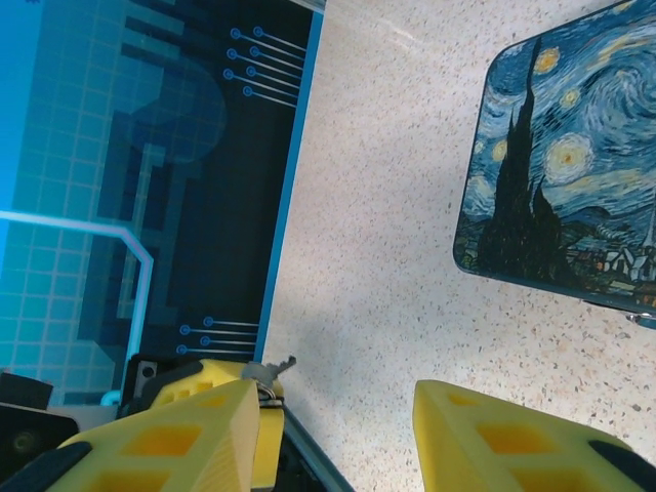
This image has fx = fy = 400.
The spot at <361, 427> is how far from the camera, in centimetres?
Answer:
41.6
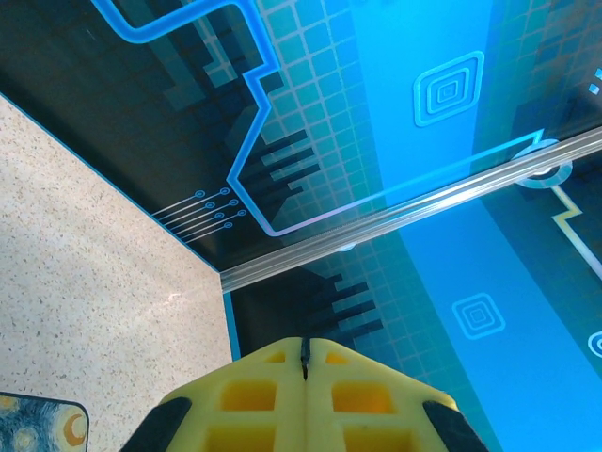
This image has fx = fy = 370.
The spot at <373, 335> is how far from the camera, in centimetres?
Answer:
73.1
